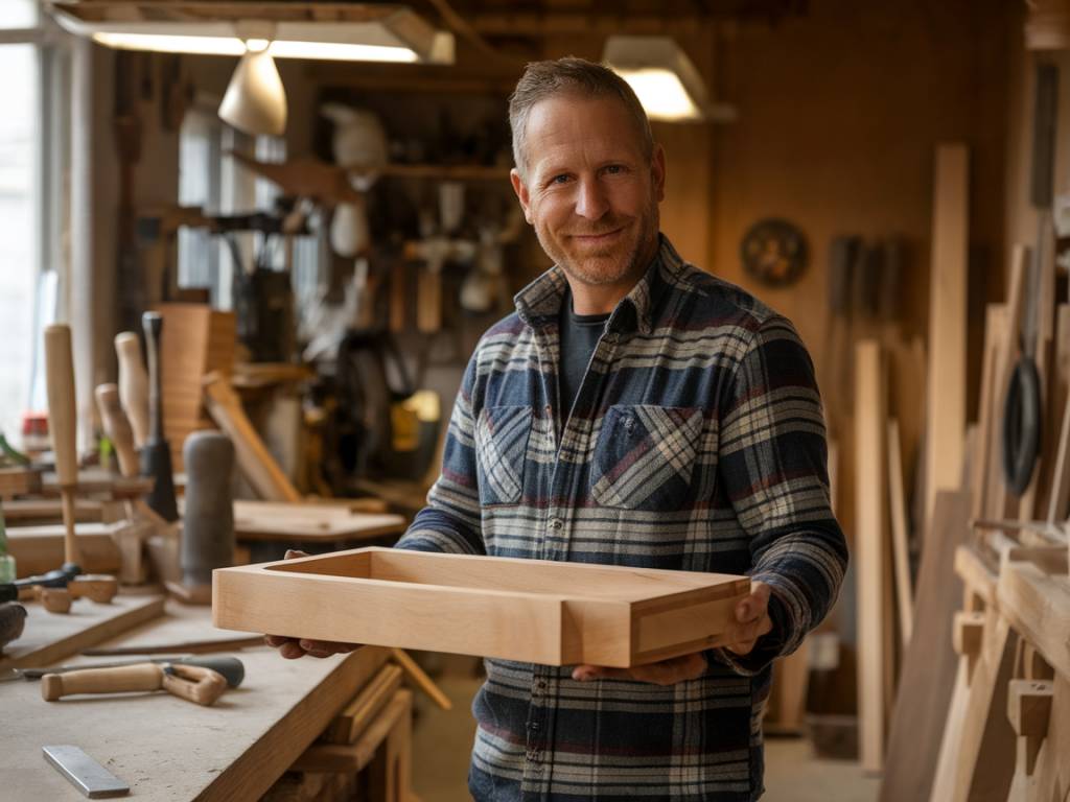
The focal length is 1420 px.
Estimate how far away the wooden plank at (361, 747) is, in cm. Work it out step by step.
Opposite edges: (291, 769), (411, 692)
True size across the line of sight ≈ 25.6 cm
Size in the image = √((411 - 291)² + (769 - 692)²) = 143 px
Depth = focal length × true size / size in the image = 1420 × 25.6 / 143 = 254.2 cm
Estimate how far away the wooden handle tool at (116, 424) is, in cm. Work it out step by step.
Opposite edges: (101, 384), (132, 476)
True size across the line of sight ≈ 22.7 cm
Size in the image = √((132 - 101)² + (476 - 384)²) = 97 px
Depth = focal length × true size / size in the image = 1420 × 22.7 / 97 = 332.3 cm
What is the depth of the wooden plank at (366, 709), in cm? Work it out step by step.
Opposite edges: (399, 666), (328, 743)
True size across the line of sight ≈ 20.2 cm
Size in the image = √((399 - 328)² + (743 - 666)²) = 105 px
Depth = focal length × true size / size in the image = 1420 × 20.2 / 105 = 273.2 cm
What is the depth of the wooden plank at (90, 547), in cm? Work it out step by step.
Opposite edges: (7, 535), (129, 530)
True size across the line of sight ≈ 26.6 cm
Size in the image = √((129 - 7)² + (535 - 530)²) = 122 px
Depth = focal length × true size / size in the image = 1420 × 26.6 / 122 = 309.6 cm
